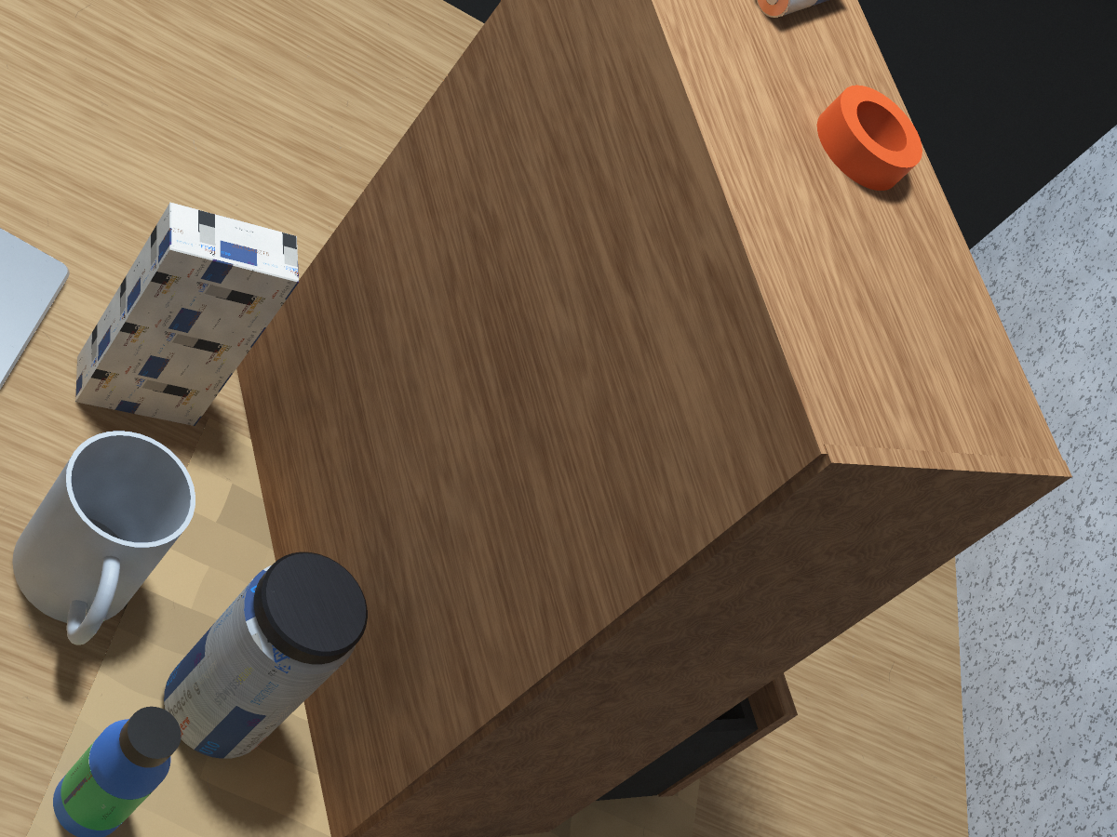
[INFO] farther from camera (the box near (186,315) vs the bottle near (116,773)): the box
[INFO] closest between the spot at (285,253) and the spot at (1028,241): the spot at (285,253)
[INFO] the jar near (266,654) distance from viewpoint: 954 mm
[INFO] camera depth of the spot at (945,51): 3398 mm
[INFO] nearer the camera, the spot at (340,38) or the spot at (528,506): the spot at (528,506)
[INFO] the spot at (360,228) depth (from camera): 1080 mm
